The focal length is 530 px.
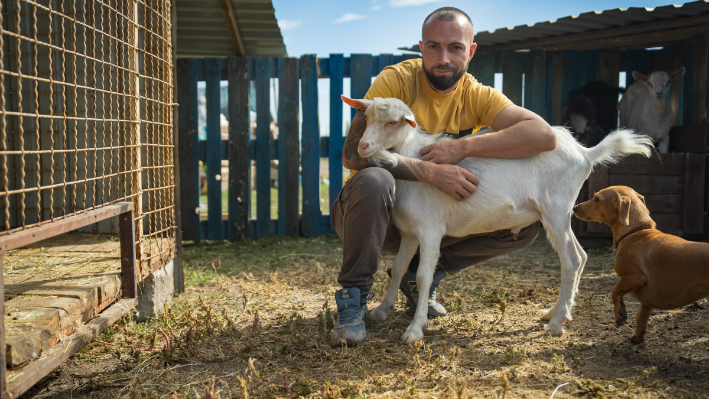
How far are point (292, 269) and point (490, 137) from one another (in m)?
2.79

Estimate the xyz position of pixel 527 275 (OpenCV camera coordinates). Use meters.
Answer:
(1.63, 0.71, 4.98)

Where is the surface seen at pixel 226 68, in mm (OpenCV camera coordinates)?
(-1704, -1748, 7047)

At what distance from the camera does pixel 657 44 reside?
23.1 feet

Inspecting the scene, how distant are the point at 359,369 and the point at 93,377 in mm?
1408

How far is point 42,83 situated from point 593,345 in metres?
4.82

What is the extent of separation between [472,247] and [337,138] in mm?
3722

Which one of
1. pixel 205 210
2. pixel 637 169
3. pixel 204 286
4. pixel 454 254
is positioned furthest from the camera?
pixel 205 210

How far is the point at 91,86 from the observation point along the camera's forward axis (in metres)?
4.12

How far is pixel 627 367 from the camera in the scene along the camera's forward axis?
2691mm

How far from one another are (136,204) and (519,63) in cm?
536

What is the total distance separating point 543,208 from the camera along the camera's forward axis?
3270mm

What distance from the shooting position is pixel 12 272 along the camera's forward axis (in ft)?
10.4

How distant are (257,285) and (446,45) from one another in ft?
8.34

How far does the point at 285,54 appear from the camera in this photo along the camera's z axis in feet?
27.5

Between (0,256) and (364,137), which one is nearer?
(0,256)

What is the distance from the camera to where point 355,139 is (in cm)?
332

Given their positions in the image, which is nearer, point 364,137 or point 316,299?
point 364,137

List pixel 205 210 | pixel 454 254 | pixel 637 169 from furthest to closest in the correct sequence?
pixel 205 210, pixel 637 169, pixel 454 254

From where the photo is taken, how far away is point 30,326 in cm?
220

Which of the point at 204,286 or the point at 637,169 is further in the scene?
the point at 637,169

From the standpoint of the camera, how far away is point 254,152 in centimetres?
711

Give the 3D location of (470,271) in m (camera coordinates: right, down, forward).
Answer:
(1.11, 0.69, 5.07)
